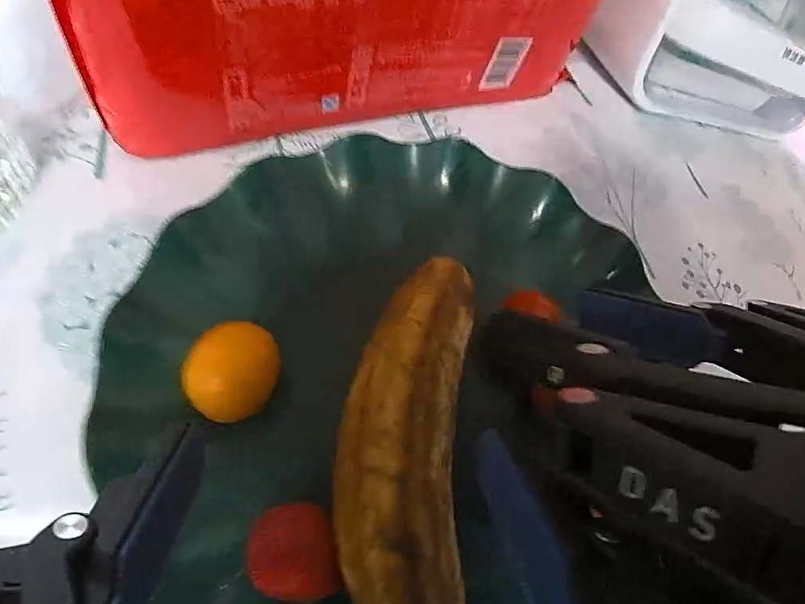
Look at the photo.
If air were blown at the small orange near <229, 372> from the photo's middle outward, which way would the small orange near <229, 372> be pushed, left or right? -> left
With y measured upward from the image's bottom edge, which of the brown spotted banana or the small orange near <229, 372> comes first when sorting by y descending? -> the small orange
To slide the brown spotted banana toward the small orange near <229, 372>, which way do I push it, left or right, from the camera's view? -> left
